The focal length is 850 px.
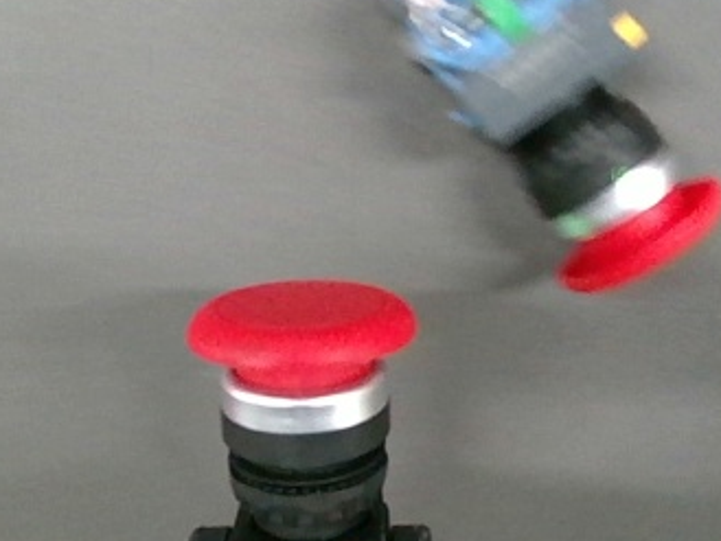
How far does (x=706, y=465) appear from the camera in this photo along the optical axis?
21.3cm

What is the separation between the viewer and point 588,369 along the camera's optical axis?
20.8 cm

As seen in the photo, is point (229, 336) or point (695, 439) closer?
point (229, 336)

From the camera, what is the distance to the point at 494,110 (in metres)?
0.167

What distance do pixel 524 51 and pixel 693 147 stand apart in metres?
0.056

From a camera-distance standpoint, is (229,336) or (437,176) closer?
(229,336)

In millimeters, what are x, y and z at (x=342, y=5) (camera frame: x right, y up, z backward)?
(-4, 59, -191)

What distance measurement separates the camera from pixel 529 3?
6.40 inches

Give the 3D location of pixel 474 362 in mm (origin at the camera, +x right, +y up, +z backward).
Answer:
(28, -23, -208)

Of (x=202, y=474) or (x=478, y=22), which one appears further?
(x=202, y=474)

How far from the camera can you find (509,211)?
0.655 ft

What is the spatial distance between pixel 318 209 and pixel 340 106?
2.4cm

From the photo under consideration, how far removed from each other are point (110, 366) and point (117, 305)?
16 millimetres

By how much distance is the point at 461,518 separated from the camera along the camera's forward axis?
0.218 m

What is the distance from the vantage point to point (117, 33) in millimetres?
194

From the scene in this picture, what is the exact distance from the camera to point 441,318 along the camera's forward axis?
0.206 metres

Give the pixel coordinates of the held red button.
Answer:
(305, 358)

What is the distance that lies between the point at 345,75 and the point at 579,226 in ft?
0.207
